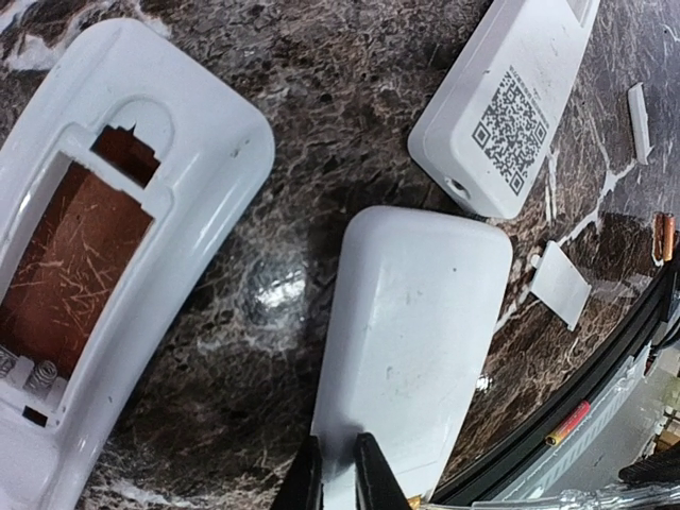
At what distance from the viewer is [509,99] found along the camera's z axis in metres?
0.084

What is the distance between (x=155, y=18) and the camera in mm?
64

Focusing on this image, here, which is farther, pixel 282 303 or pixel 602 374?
pixel 602 374

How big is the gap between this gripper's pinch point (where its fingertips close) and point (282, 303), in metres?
0.044

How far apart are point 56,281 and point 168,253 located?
0.094 feet

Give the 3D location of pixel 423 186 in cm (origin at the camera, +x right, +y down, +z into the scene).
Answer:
(2.7, -2.1, 10.4)

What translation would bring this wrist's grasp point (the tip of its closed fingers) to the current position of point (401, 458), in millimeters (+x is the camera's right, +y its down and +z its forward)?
(20, 10, 10)

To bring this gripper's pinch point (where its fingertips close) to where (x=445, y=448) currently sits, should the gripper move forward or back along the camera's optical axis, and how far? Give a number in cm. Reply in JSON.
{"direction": "forward", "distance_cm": 1.9}

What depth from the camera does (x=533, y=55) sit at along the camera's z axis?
86 millimetres

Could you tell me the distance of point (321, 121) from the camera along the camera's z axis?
0.087 meters

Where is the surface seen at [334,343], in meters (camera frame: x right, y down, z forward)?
(0.001, 0.021, 0.088)

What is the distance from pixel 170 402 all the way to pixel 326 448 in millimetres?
44

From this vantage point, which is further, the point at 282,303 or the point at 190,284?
the point at 282,303

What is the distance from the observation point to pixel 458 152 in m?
0.081

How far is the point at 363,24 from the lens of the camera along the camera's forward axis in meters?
0.085

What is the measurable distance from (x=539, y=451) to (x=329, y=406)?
191mm

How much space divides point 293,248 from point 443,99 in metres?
0.056

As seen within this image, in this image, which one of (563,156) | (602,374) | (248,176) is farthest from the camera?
(602,374)

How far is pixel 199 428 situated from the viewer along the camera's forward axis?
3.56 inches

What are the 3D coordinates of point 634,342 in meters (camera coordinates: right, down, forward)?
(0.269, 0.076, 0.238)

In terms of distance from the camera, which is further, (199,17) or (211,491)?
(211,491)

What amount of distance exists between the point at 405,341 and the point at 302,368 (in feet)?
0.101

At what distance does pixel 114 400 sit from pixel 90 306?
0.021 metres

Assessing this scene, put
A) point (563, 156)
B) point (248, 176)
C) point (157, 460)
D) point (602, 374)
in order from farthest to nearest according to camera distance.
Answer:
point (602, 374) → point (563, 156) → point (157, 460) → point (248, 176)

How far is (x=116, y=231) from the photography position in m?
0.065

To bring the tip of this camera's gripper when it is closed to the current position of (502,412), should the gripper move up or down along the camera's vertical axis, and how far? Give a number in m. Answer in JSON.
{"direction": "down", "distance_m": 0.022}

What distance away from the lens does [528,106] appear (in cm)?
8.8
